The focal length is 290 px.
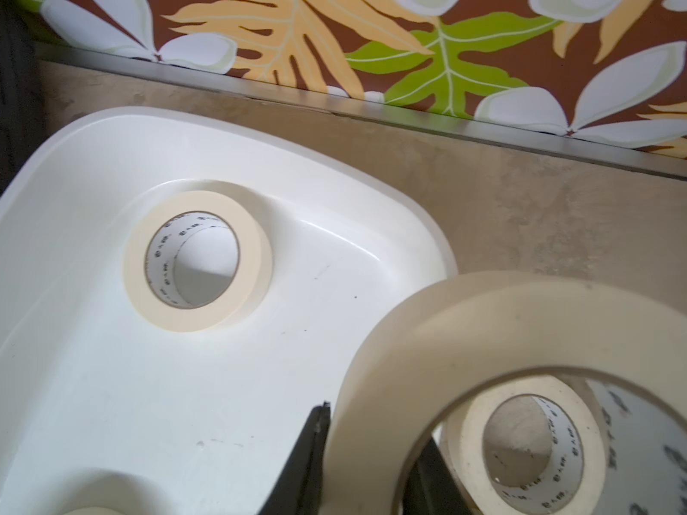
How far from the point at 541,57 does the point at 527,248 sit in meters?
0.17

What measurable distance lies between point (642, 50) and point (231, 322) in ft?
1.39

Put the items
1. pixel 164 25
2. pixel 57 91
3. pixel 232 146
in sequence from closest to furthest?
pixel 232 146 → pixel 164 25 → pixel 57 91

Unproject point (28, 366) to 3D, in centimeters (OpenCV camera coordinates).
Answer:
(-25.5, 8.3, 25.3)

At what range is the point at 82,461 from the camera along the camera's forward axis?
0.26 metres

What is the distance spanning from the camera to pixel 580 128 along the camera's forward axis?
318 mm

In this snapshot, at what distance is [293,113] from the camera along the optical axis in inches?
12.90

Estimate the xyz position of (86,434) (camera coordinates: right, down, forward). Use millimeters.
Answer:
(-220, 142, 265)

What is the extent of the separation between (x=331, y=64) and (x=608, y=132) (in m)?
0.33

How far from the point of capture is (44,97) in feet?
1.11

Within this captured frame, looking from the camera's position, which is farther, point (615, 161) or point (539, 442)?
point (615, 161)

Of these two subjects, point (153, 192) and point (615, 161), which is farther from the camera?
point (615, 161)

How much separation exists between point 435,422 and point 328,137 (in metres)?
0.30

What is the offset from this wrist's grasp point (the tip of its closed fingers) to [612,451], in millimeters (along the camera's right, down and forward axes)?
(80, 8, -7)

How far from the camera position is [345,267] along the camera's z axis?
0.28 metres

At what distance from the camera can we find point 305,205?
27.9cm

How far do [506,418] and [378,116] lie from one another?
1.069 ft

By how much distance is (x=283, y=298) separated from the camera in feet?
0.92

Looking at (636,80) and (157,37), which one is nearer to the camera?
(636,80)

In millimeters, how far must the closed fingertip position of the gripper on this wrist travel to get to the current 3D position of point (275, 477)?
210

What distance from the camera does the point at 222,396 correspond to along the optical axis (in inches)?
10.49

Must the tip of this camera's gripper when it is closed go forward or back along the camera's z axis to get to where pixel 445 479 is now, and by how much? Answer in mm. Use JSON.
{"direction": "back", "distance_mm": 32}

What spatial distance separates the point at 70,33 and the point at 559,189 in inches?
22.99

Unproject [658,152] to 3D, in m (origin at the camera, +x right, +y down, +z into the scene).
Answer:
(0.383, -0.119, 0.325)

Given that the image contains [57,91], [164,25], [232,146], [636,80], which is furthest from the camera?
[57,91]

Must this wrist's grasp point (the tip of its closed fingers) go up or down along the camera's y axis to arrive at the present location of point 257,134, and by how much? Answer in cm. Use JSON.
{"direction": "up", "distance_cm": 13.5}

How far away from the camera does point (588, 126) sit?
0.31 metres
